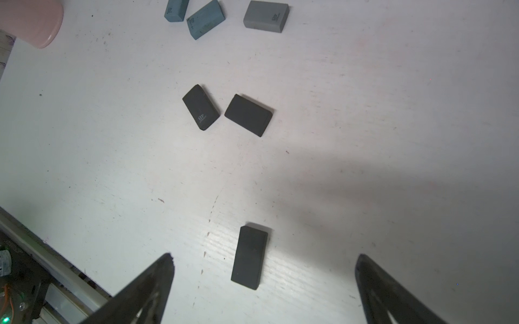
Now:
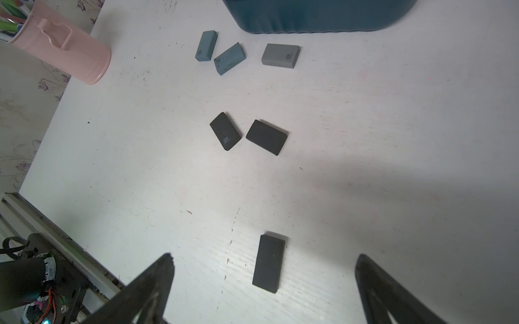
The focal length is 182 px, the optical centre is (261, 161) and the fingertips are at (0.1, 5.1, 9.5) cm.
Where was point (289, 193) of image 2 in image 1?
[273, 180]
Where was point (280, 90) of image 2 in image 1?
[265, 59]
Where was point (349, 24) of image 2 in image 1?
out of view
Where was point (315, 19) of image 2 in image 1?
out of view
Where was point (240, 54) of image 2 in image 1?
[218, 13]
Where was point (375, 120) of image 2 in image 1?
[373, 97]
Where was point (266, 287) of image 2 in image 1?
[246, 283]
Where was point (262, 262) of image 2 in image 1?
[242, 257]
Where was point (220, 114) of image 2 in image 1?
[195, 87]
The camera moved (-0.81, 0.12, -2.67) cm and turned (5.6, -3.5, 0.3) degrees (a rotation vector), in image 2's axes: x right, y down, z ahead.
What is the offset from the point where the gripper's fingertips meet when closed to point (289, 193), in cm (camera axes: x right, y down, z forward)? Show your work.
In image 1: (273, 180)
Lens distortion: small
Corrected for the turn = (273, 180) rotated by (-5.6, 3.5, -0.3) degrees = (285, 198)
Parallax in y = 198 - 193 = 5 px, too small to triangulate
Estimated depth ≈ 19.6 cm
Right of the camera = (x - centre x) · depth / focal length = (289 - 261) · 19.6 / 182 = 3.0 cm
Down from the camera = (y - centre y) · depth / focal length = (193 - 161) · 19.6 / 182 = 3.4 cm
From the fingertips = (right, down, depth) - fingertips = (3.0, 3.4, 19.6) - (0.1, 5.1, 9.5) = (2.9, -1.7, 10.1) cm
Between the fingers? no
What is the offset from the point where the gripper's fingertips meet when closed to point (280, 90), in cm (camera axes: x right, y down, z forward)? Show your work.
In image 1: (265, 59)
Lens distortion: small
Corrected for the turn = (265, 59) rotated by (-5.6, 3.5, -0.3) degrees = (275, 81)
Parallax in y = 81 - 90 = -9 px, too small to triangulate
Estimated depth ≈ 22.9 cm
Right of the camera ≈ 2.4 cm
Down from the camera ≈ -8.3 cm
From the fingertips = (right, down, depth) - fingertips = (2.4, -8.3, 22.9) - (0.1, 5.1, 9.5) = (2.3, -13.4, 13.4) cm
Between the fingers? no
